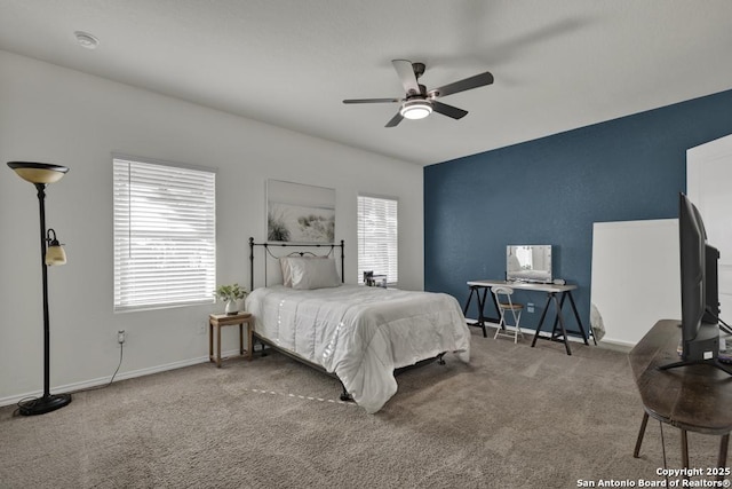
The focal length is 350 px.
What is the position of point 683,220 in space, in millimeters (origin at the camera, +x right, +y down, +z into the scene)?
(1145, -87, 1259)

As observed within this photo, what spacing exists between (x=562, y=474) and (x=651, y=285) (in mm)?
3126

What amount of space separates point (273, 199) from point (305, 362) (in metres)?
2.17

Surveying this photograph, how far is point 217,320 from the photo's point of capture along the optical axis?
12.1ft

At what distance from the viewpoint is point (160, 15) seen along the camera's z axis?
241cm

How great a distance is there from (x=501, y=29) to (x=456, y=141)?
266cm

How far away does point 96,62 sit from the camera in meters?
3.02

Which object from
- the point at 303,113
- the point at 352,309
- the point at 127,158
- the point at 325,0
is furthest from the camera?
the point at 303,113

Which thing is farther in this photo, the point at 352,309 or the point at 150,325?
the point at 150,325

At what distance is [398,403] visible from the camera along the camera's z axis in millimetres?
2826

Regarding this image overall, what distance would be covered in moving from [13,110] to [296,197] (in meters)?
2.75

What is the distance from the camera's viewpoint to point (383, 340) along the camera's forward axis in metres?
2.84

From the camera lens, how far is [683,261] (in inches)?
49.1

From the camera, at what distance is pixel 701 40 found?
2699mm

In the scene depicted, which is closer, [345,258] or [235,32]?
[235,32]

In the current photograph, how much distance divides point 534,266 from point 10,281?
581 cm

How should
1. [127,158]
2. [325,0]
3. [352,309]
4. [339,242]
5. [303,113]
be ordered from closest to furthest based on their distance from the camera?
[325,0], [352,309], [127,158], [303,113], [339,242]

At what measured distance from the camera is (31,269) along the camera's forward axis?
2947mm

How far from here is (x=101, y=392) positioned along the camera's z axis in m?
3.05

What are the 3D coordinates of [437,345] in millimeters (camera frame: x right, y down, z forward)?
(679, 956, 3316)

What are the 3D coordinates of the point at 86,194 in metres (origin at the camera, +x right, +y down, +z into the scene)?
(-2.58, -0.46, 3.22)

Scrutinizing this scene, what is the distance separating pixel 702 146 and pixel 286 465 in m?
4.66
